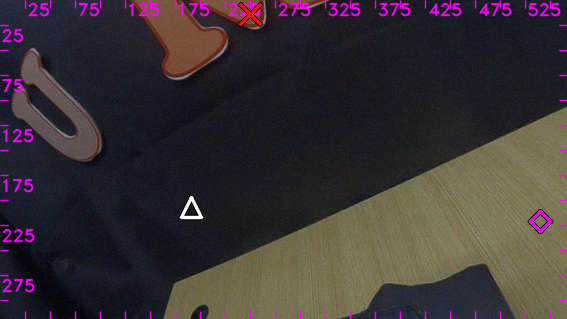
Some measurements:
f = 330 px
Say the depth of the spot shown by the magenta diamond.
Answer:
0.321 m
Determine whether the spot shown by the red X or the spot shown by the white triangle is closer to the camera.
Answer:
The spot shown by the red X
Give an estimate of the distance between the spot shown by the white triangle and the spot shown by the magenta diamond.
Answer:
0.638 m
